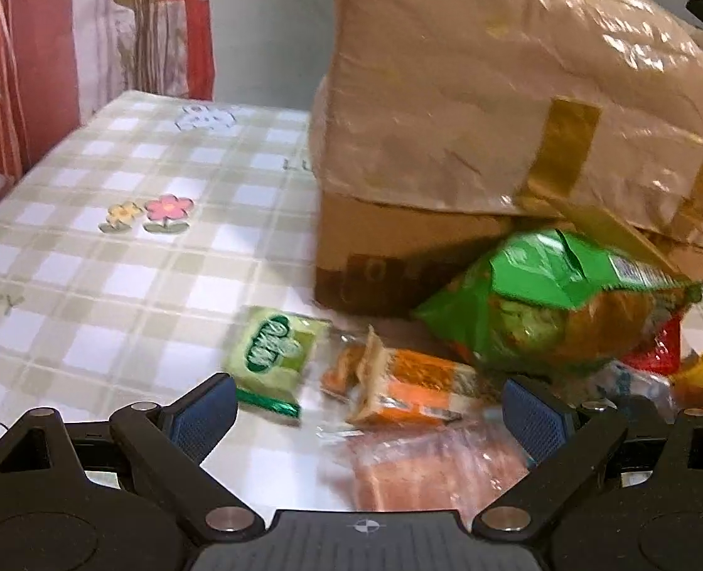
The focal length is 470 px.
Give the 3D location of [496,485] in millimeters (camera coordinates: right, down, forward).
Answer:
(61, 86, 181)

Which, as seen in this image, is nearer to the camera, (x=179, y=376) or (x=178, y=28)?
(x=179, y=376)

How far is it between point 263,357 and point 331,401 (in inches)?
1.75

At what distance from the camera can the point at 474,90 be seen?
0.197 m

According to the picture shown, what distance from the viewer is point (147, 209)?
36.6 centimetres

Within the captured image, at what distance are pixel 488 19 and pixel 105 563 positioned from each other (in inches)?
8.52

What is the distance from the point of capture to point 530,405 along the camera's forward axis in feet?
0.371

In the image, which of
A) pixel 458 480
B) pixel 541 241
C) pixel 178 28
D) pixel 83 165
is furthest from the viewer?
pixel 178 28

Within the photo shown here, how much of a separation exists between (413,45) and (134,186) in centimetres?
30.5

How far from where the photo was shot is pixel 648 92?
0.186m

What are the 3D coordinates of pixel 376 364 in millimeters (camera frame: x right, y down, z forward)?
(13, 41, 245)

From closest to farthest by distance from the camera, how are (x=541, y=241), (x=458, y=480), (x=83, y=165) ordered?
1. (x=458, y=480)
2. (x=541, y=241)
3. (x=83, y=165)

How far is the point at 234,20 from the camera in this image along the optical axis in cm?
105.5

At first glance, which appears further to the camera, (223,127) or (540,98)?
(223,127)

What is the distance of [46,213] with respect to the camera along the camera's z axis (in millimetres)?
350

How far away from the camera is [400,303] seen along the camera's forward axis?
0.297 meters

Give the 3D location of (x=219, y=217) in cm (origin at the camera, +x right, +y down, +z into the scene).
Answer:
(-10.7, -5.4, 36.9)

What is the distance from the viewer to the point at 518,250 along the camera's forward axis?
7.58 inches

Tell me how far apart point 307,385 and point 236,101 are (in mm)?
1153

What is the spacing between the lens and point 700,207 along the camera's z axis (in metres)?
0.231

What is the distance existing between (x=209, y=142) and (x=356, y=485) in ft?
1.270

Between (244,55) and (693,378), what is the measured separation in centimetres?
123.6

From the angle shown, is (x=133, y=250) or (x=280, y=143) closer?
(x=133, y=250)
